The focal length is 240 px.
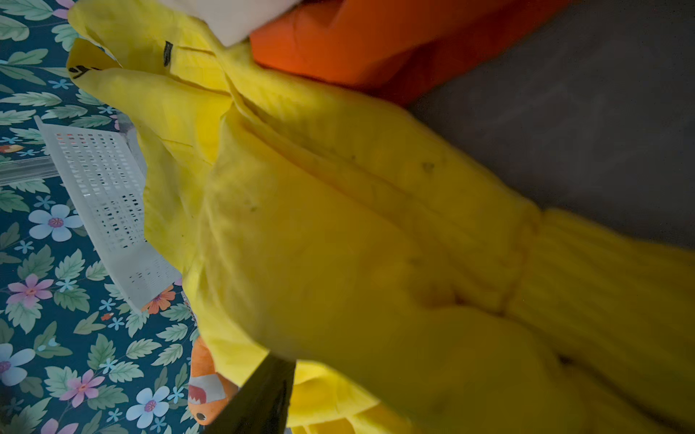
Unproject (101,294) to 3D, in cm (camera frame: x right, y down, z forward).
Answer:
(-69.4, 21.0, 64.2)

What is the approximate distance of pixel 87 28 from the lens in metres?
0.243

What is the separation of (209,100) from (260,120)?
0.089 meters

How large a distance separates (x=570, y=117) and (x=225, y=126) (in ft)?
0.323

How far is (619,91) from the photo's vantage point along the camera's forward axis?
0.160 ft

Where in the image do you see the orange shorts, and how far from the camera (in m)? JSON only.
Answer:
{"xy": [375, 41], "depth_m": 0.053}

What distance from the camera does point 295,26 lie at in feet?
0.198

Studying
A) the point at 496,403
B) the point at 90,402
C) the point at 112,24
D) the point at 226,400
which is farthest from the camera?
the point at 90,402

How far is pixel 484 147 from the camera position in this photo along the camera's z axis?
69 mm

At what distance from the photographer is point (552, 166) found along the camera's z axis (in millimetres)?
60

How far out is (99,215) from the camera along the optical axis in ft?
1.356

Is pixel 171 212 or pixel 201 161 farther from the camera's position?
pixel 171 212

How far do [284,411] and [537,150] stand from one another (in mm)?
110

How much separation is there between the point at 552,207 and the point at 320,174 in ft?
0.204

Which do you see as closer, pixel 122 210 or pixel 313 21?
pixel 313 21

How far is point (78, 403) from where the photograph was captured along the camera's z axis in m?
0.585

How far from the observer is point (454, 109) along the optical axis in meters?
0.071

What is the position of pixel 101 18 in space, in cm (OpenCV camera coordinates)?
(-24.2, -16.5, 22.4)
